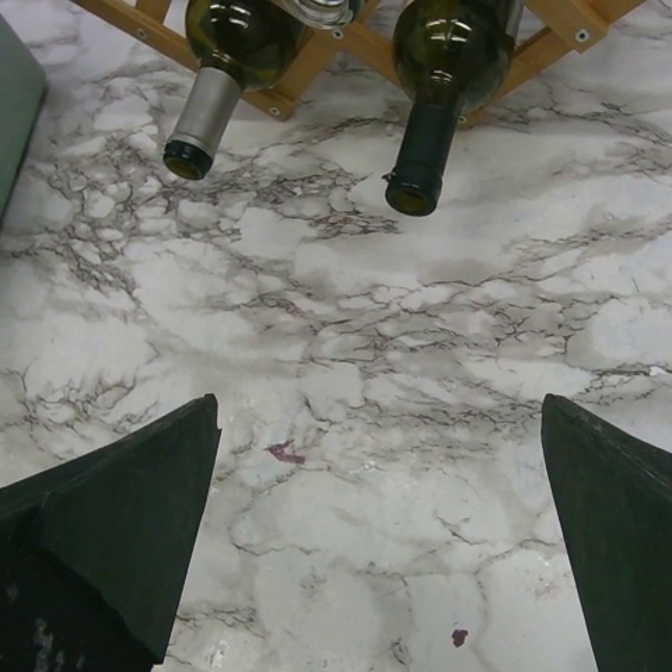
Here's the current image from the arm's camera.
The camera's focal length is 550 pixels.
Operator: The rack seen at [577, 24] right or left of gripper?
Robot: Right.
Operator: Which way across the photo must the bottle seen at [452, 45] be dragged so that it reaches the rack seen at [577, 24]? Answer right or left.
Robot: Right.
